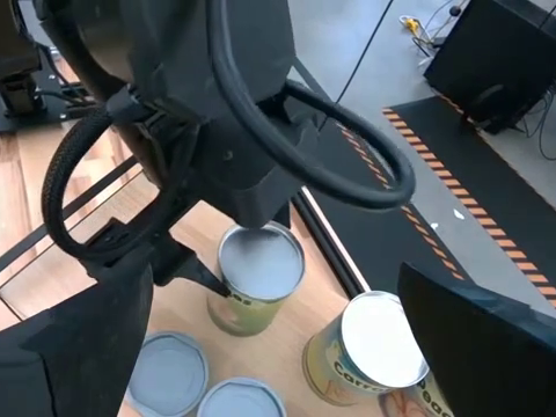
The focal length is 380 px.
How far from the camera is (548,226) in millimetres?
2007

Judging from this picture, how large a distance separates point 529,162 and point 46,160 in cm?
250.1

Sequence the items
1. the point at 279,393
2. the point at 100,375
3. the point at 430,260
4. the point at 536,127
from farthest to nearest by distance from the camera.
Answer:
the point at 536,127 > the point at 430,260 > the point at 279,393 > the point at 100,375

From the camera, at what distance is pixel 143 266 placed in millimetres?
97

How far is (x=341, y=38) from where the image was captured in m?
2.672

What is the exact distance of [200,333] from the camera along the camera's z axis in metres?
0.338

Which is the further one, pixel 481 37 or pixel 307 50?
pixel 307 50

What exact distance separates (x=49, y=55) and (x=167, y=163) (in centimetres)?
64.0

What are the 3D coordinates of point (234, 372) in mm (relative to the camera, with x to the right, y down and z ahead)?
(-39, 144, 326)

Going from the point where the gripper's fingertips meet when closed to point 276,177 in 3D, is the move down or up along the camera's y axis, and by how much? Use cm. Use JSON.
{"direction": "up", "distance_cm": 3.4}

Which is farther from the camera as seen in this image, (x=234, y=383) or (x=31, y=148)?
(x=31, y=148)

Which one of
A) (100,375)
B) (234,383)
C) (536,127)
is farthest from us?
(536,127)

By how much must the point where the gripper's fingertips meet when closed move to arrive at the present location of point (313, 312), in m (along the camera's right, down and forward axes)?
(0.033, 0.084, 0.267)

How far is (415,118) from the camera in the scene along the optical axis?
2294 mm

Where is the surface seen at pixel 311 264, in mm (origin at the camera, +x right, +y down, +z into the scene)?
(49, 86, 577)

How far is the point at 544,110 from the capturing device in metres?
2.483

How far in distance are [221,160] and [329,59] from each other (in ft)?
8.263

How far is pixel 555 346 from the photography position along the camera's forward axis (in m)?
0.065

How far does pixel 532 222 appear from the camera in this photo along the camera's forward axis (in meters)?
1.997

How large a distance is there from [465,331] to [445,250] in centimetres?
184.0

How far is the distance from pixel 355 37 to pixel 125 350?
2.973 m

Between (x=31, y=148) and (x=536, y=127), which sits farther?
(x=536, y=127)

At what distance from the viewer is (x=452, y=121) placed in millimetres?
2349

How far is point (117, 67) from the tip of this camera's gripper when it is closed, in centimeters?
10.1

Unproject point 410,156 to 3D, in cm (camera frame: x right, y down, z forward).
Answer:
(70.9, -27.7, 208.8)

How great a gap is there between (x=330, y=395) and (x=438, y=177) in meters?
1.916

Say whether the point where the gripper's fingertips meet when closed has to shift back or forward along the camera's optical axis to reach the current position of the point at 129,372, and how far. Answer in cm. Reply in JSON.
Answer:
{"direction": "back", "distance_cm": 2.4}
